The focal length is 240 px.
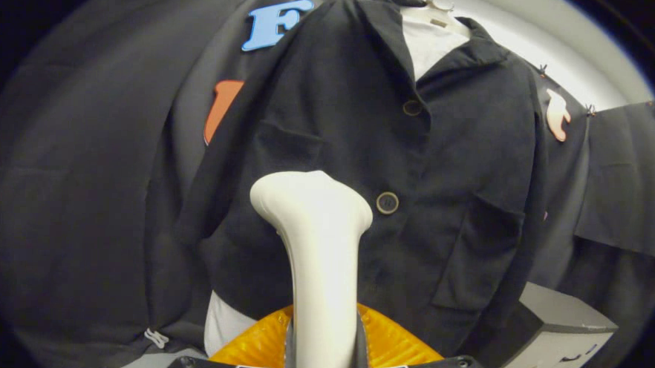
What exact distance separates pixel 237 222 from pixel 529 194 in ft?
1.266

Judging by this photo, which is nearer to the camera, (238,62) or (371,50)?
(371,50)

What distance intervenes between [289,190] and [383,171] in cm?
12.1

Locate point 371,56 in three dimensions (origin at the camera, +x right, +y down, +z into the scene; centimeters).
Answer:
(5.3, -18.4, 25.3)

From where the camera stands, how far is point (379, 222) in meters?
0.220

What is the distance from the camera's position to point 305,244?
0.123m

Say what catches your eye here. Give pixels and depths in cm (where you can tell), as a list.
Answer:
- garment steamer (318,274): 11.2 cm
- pale hanger (438,14)
- patch pocket (480,259): 21.6 cm

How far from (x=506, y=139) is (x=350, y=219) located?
252 mm

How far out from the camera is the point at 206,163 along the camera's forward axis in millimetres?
242

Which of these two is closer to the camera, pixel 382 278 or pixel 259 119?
pixel 382 278

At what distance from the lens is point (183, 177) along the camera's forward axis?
683mm

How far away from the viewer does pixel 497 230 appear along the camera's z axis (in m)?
0.221

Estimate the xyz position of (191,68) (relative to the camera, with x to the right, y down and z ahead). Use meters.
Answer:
(-0.471, -0.487, 0.644)

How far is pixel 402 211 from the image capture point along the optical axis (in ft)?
0.729

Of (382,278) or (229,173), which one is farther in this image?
(229,173)

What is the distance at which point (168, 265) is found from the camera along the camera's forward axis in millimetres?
509

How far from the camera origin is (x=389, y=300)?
0.683 feet

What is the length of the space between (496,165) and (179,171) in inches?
32.11
